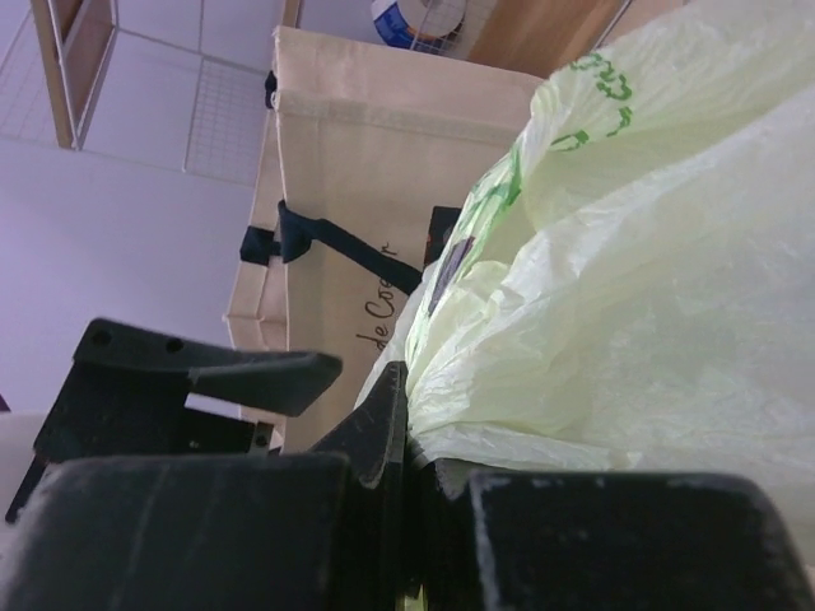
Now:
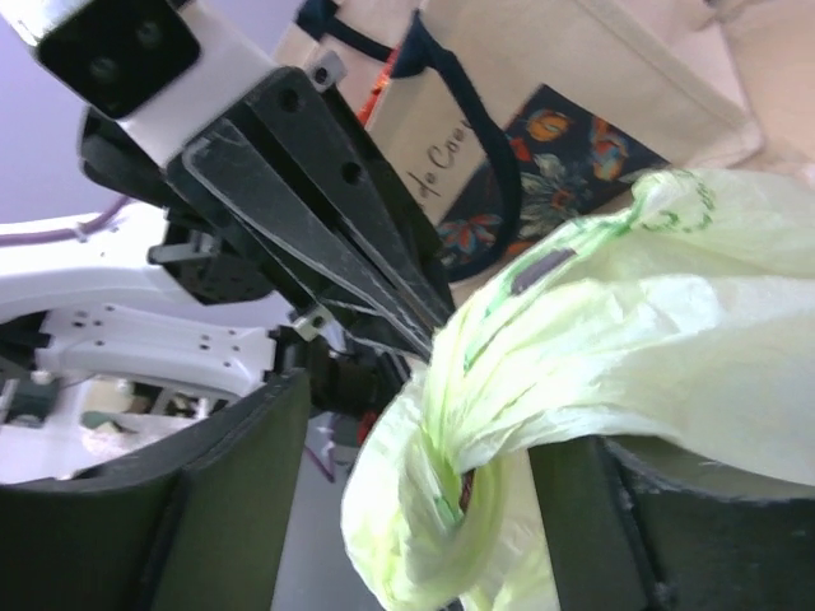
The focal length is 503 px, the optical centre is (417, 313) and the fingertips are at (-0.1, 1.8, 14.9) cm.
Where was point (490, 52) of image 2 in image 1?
[374, 204]
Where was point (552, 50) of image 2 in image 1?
[424, 177]
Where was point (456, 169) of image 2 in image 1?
[397, 313]
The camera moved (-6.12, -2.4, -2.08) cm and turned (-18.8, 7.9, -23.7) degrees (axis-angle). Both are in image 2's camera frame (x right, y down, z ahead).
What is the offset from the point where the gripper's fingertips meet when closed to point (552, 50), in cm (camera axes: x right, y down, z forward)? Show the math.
Match in image 1: (424, 177)
Lens distortion: small
With the camera's turn undone = (424, 177) rotated by (18.8, -7.9, 23.7) degrees = (452, -18)
Disparity in x = 452 - 552 = -100 px
Pixels from centre = 452 - 417 = 35 px
Depth = (focal length · move right - pixels from centre · move ahead) / disparity = (503 · (-6.12) - 35 · (-2.08)) / (-100) = (-3078.36 - (-72.8)) / (-100) = -3005.56 / (-100) = 30.1 cm
Right of the camera ≈ 8.1 cm
Down from the camera ≈ -16.0 cm
From the fingertips = (right, down, depth) - fingertips = (8.1, -16.0, 30.1) - (-0.1, 1.8, 14.9) = (8.2, -17.8, 15.2) cm
Would closing now pinch that exact spot? no
